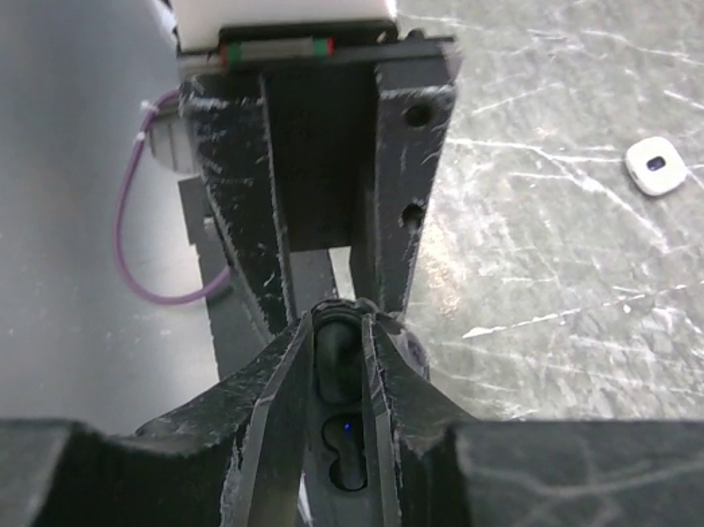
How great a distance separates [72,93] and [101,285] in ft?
0.669

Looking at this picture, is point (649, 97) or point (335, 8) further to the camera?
point (649, 97)

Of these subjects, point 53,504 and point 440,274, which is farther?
point 440,274

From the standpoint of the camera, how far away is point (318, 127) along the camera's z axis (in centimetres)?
15.3

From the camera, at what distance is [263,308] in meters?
0.165

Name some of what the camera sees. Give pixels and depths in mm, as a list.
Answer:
- black earbud (338, 338): 166 mm

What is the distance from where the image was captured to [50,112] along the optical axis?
527 millimetres

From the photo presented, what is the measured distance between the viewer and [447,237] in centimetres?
49.8

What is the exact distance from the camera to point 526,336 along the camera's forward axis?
47.7 cm

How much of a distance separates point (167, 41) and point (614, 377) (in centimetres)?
54.2

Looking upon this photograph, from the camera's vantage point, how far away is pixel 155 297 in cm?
48.3

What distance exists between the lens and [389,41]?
0.479 feet

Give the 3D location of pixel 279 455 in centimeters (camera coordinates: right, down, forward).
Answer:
(-1.5, 3.9, 10.8)

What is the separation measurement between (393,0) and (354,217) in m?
0.069

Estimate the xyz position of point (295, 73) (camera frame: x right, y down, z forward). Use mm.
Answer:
(-15, -50, 138)

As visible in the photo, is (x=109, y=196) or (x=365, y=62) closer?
(x=365, y=62)

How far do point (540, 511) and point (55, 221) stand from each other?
1.830 ft

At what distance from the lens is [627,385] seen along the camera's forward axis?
1.532 ft
